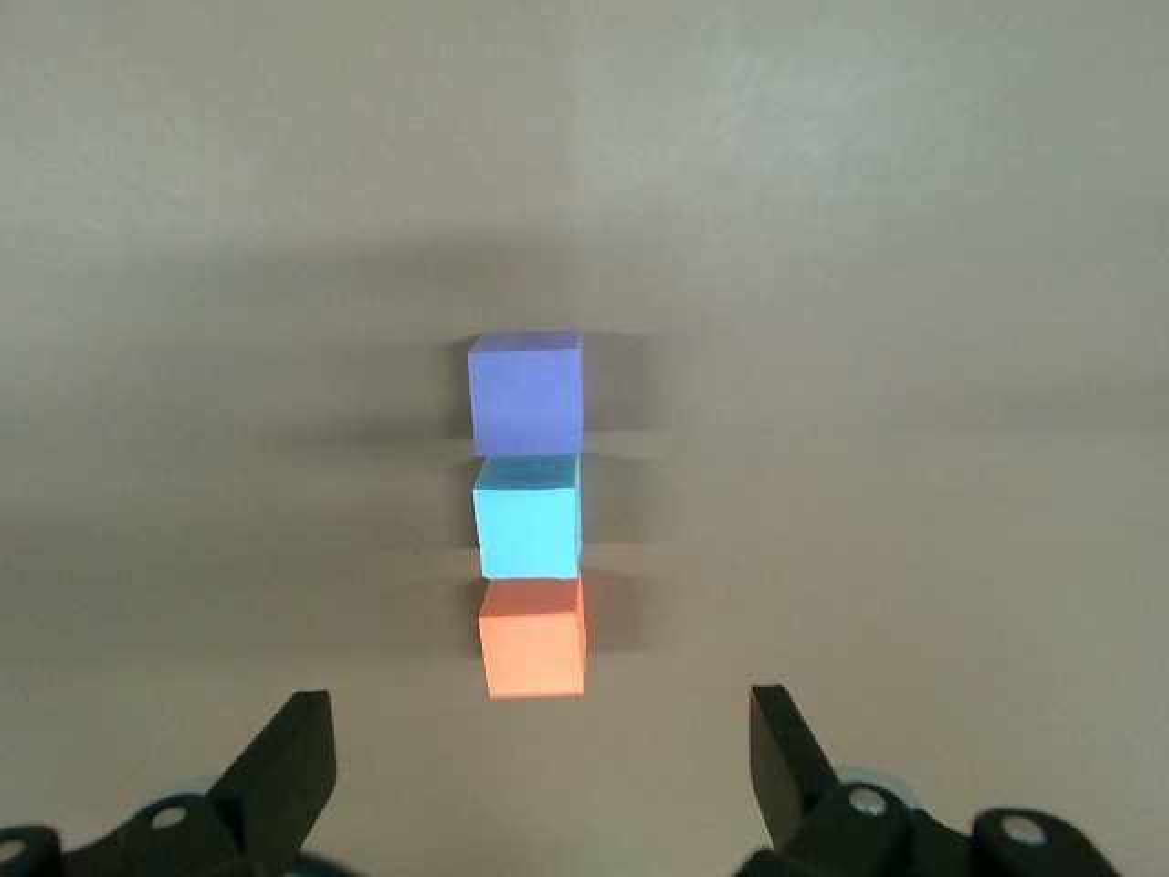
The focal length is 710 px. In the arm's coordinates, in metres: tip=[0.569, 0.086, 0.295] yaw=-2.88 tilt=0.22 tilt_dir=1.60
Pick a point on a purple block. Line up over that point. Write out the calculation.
Purple block: pixel (526, 393)
Going straight down, the gripper lands at: (586, 411)
Offset right in the image ≈ -0.031 m
Offset up in the image ≈ 0.010 m
Image right, in the arm's axes = (cos(yaw), sin(yaw)) = (cos(-2.88), sin(-2.88)) = (-0.966, -0.259)
Image up, in the arm's axes = (-sin(yaw), cos(yaw)) = (0.259, -0.966)
Move = offset right × image right + offset up × image up = -0.031 × (-0.966, -0.259) + 0.010 × (0.259, -0.966) = (0.033, -0.002) m
New position = tip + move = (0.569, 0.086) + (0.033, -0.002) = (0.602, 0.084) m
Length of the move = √(0.033² + (-0.002)²) = 0.033 m
Already lined up (within 0.02 m)? 0.033 ≥ 0.02, so no
